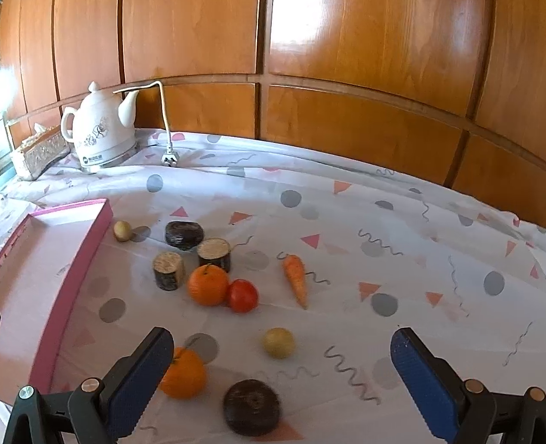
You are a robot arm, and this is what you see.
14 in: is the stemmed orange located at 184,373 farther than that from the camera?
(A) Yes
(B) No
B
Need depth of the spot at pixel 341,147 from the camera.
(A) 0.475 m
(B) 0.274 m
A
